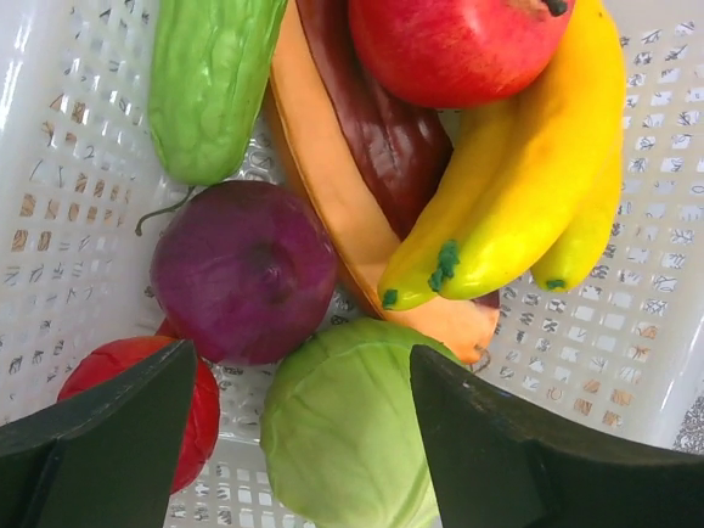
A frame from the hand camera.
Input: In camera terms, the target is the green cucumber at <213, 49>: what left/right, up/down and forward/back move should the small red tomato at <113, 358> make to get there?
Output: right: 1.7 inches, up: 4.3 inches and back: 0.8 inches
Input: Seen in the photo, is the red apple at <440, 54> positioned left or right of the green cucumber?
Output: right
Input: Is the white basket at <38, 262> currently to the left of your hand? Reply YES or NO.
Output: YES
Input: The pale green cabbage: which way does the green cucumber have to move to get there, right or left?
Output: right
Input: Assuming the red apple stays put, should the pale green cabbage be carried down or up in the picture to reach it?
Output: up
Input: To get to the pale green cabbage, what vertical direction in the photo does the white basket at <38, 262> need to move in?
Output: down
